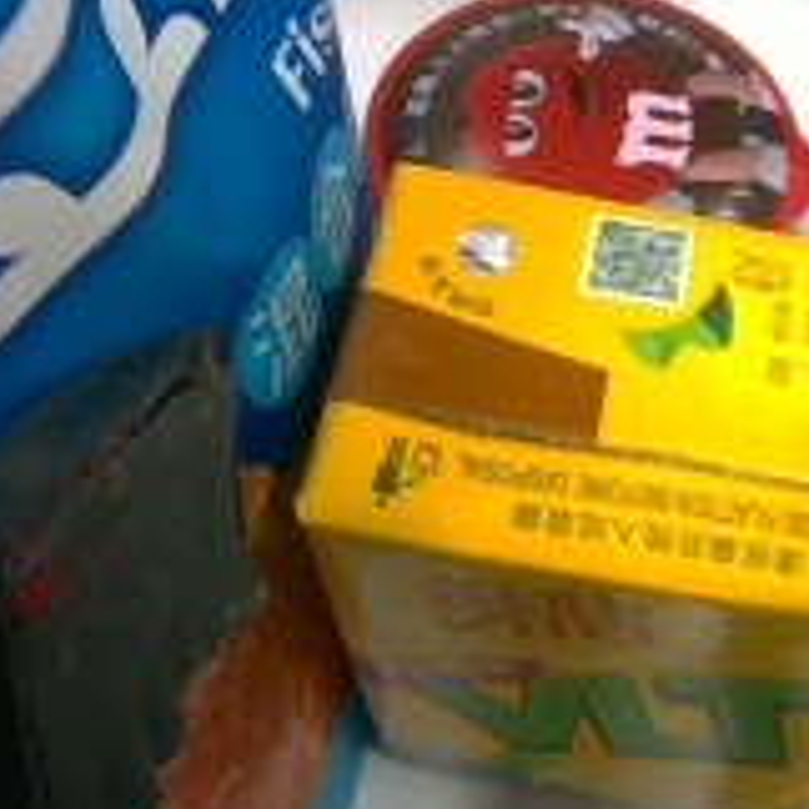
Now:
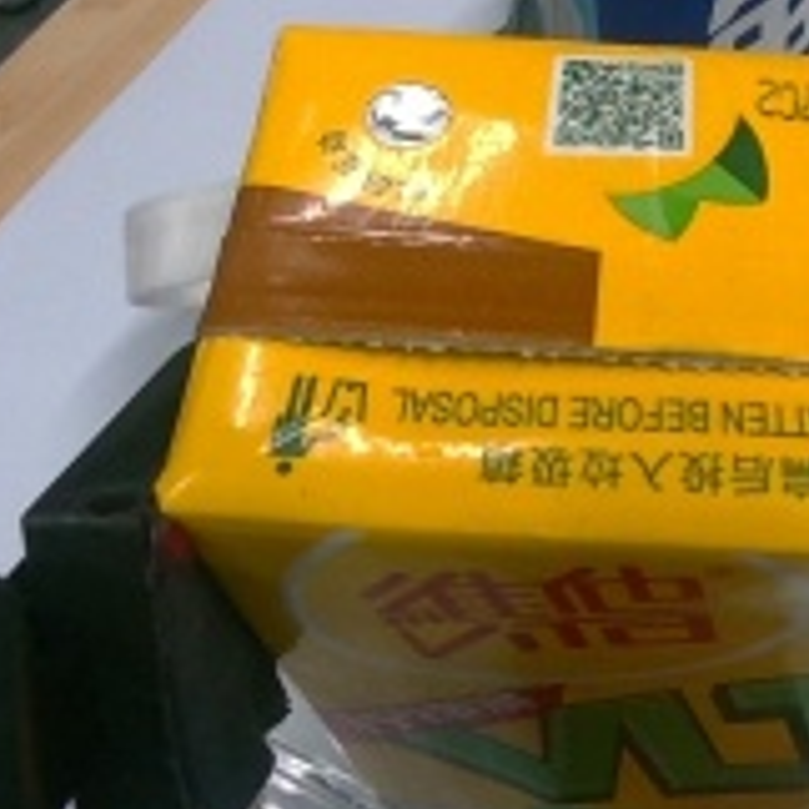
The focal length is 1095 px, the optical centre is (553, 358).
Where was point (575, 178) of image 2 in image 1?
moved
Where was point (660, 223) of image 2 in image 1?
moved
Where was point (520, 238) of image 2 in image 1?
moved
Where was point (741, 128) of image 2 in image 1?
moved
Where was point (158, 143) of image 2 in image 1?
out of view
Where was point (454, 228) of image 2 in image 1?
moved
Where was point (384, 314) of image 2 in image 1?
moved
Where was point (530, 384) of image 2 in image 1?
moved
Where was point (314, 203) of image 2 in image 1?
moved
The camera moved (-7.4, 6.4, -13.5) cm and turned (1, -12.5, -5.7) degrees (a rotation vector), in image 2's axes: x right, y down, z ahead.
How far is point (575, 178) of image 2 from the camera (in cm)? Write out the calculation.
Match in image 1: it moved, so can't triangulate
Estimated depth: about 7.4 cm
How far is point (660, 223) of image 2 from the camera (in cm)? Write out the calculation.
Match in image 1: it moved, so can't triangulate
Estimated depth: about 7.3 cm
